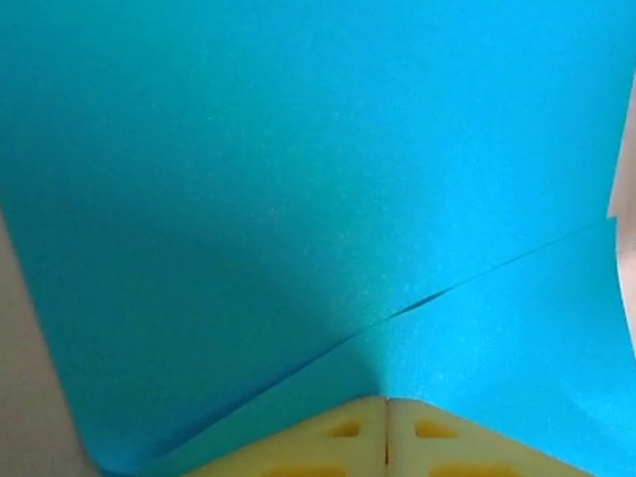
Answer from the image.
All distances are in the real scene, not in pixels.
direct distance the spot at pixel (84, 417)–the spot at pixel (218, 114):
3 centimetres
the spot at pixel (286, 308) ↔ the spot at pixel (110, 354) distance:
2 centimetres
viewer distance to the spot at pixel (554, 465):
7 centimetres
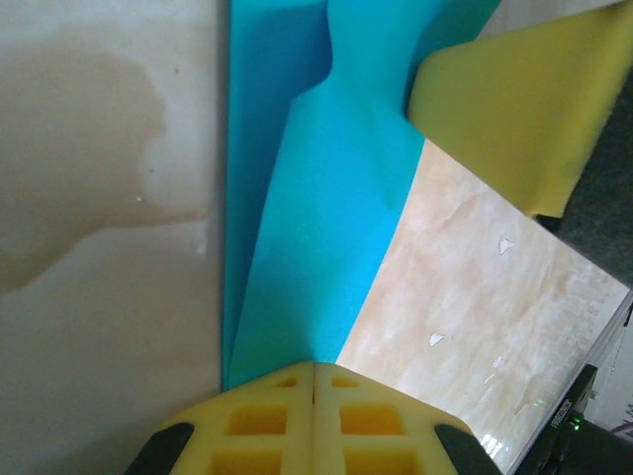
direct distance the spot at pixel (417, 406)–the spot at pixel (227, 310):
4 centimetres
the spot at pixel (420, 293) ↔ the spot at pixel (515, 366) distance:
14 centimetres
viewer distance to the spot at pixel (420, 293):
12 centimetres
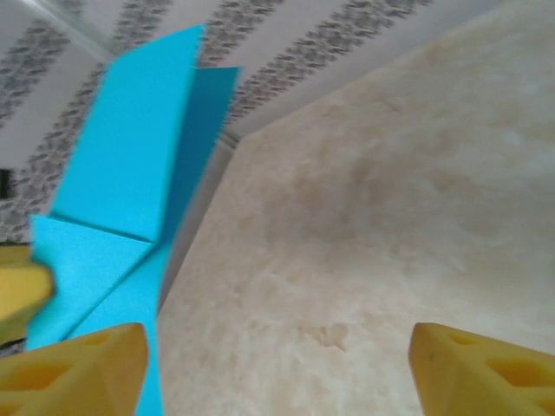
direct distance the spot at pixel (243, 394)–the spot at pixel (224, 171):
64 centimetres
the spot at pixel (304, 188) ↔ the spot at pixel (527, 344) distance:
36 centimetres
viewer distance to the spot at pixel (304, 188):
55 centimetres
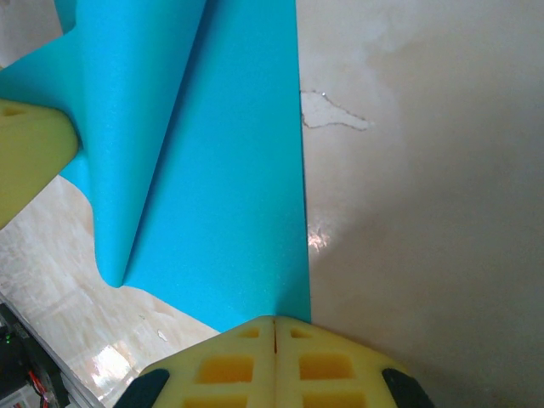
direct distance the spot at pixel (246, 27)–the spot at pixel (246, 127):
2 centimetres
the spot at pixel (205, 316) ↔ the spot at pixel (538, 282) distance:
9 centimetres
viewer distance to the spot at pixel (538, 282):
5 centimetres
